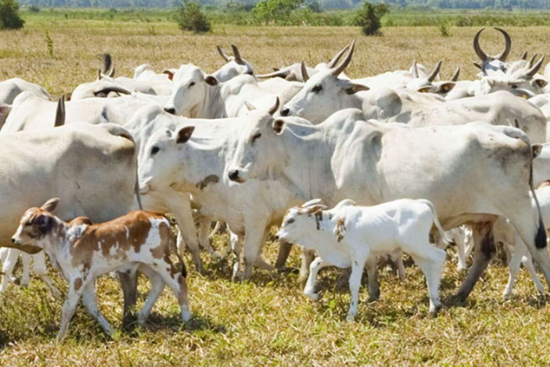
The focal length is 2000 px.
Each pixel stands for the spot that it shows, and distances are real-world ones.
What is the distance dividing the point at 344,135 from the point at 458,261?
2.28 m

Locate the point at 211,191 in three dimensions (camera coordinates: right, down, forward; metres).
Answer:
(-0.51, 0.06, 16.28)

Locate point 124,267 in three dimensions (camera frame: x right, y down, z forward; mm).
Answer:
(-957, 536, 12734)

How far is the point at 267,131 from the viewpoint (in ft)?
51.3

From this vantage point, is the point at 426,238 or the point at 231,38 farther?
the point at 231,38

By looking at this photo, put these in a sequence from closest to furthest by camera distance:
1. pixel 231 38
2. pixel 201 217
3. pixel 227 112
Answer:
pixel 201 217
pixel 227 112
pixel 231 38

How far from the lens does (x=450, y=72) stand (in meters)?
41.7

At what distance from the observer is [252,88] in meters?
21.8

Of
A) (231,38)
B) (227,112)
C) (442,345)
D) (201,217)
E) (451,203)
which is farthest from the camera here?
(231,38)

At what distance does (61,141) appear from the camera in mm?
13312

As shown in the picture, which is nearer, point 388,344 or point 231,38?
point 388,344

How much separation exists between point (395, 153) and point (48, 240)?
339 centimetres

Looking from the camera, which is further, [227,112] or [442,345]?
[227,112]

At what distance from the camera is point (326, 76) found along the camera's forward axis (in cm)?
1970

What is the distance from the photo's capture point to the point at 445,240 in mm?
13102

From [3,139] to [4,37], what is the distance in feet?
166

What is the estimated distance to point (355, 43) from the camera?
211 ft

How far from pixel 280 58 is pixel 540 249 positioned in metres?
36.7

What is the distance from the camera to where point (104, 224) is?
12.5 m

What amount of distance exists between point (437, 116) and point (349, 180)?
3.86 meters

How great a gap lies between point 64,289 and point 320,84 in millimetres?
6435

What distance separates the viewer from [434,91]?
23672 mm

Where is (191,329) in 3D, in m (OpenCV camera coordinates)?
(-0.53, 0.93, 12.70)
